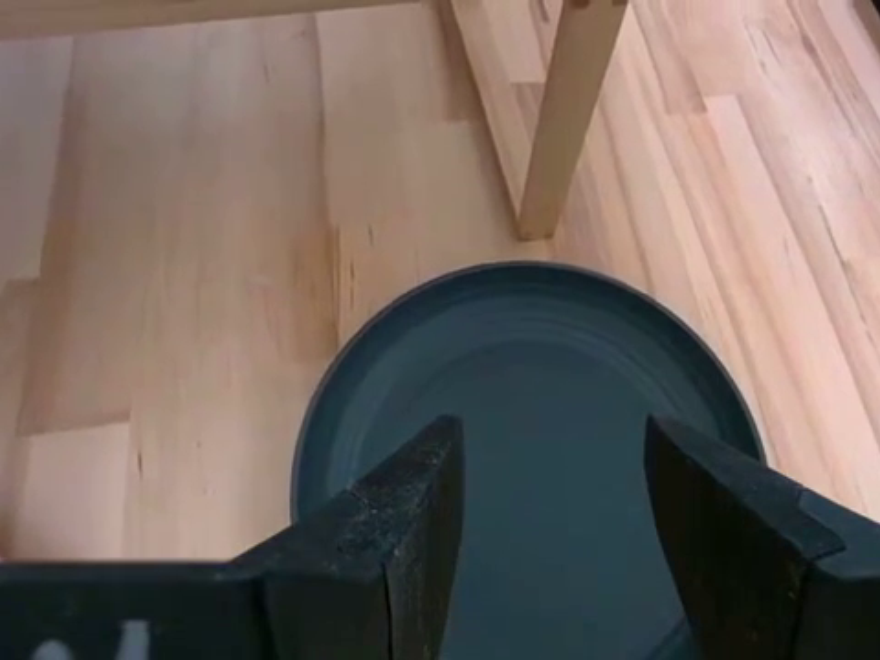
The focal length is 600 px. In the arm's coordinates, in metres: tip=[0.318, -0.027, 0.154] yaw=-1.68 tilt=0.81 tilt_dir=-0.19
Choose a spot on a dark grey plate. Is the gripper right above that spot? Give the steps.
Dark grey plate: pixel (528, 367)
Spot straight below the gripper: (497, 537)
Gap right in the picture: about 0.013 m
Gap up in the picture: about 0.075 m
Picture right, in the arm's axes = (cos(yaw), sin(yaw)) = (cos(-1.68), sin(-1.68)) = (-0.109, -0.994)
Picture up, in the arm's axes = (-sin(yaw), cos(yaw)) = (0.994, -0.109)
Move = gap right * picture right + gap up * picture up = 0.013 * (-0.109, -0.994) + 0.075 * (0.994, -0.109) = (0.073, -0.021) m
Goal = tip + move = (0.318, -0.027) + (0.073, -0.021) = (0.391, -0.048) m
Length of the move = sqrt(0.073^2 + (-0.021)^2) = 0.076 m
Lined up (within 0.02 m)? 0.076 >= 0.02, so no
